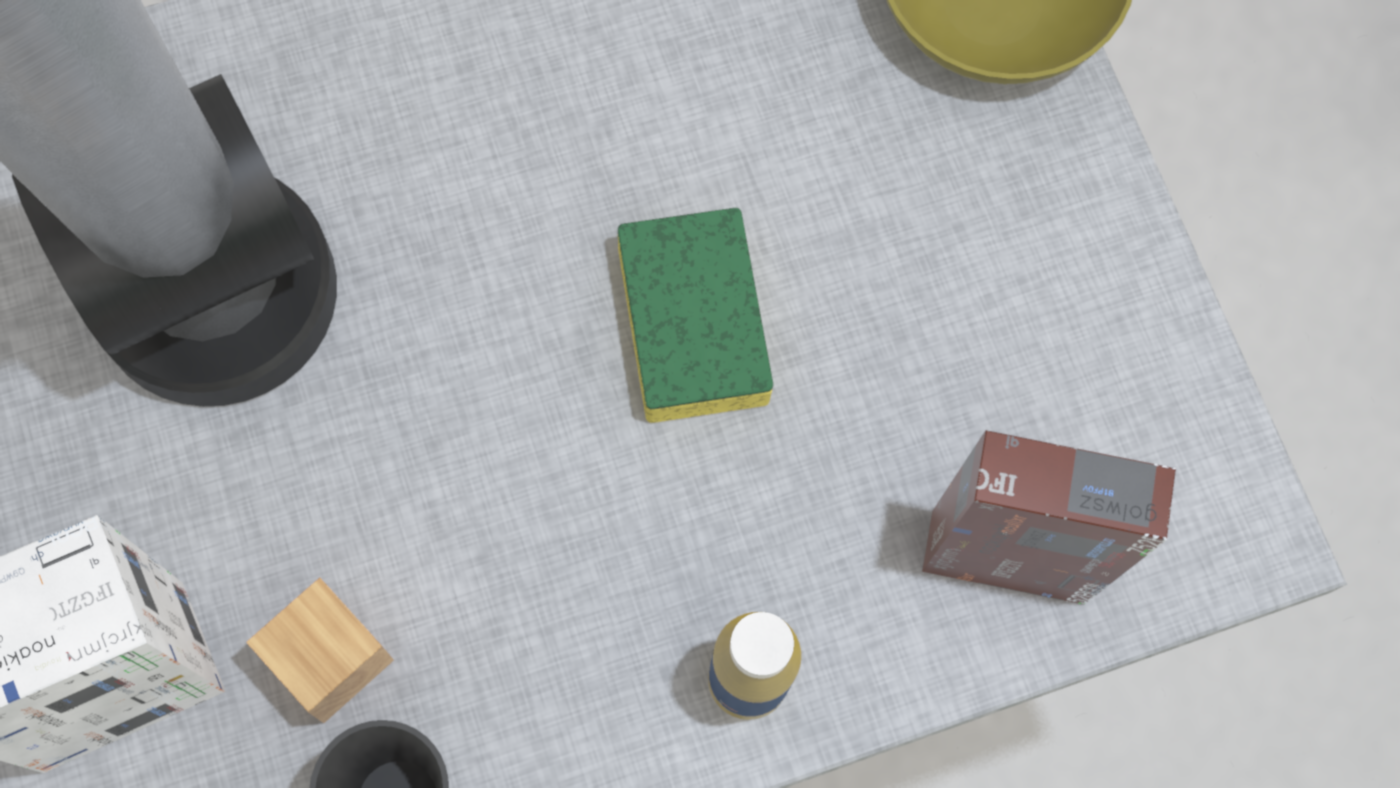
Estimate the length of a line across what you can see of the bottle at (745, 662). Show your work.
Physical span ≈ 4.2 cm
Edge pixels: (713, 652), (794, 679)
Apparent span = √((794 − 713)² + (679 − 652)²) = 85 px
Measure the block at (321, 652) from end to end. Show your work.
Physical span ≈ 6.0 cm
Edge pixels: (283, 610), (357, 692)
Apparent span = √((357 − 283)² + (692 − 610)²) = 110 px
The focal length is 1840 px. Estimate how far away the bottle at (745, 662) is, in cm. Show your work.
Distance = focal length × physical span / apparent span = 1840 × 4.2 / 85 = 90.9 cm
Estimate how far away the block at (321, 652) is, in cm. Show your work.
Distance = focal length × physical span / apparent span = 1840 × 6.0 / 110 = 100.4 cm
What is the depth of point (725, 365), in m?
1.017
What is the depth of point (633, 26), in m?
1.113
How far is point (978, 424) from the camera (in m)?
1.047
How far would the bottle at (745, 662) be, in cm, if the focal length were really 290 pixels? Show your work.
Distance = focal length × physical span / apparent span = 290 × 4.2 / 85 = 14.3 cm
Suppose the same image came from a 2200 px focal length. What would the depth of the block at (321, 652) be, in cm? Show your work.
Distance = focal length × physical span / apparent span = 2200 × 6.0 / 110 = 120.0 cm
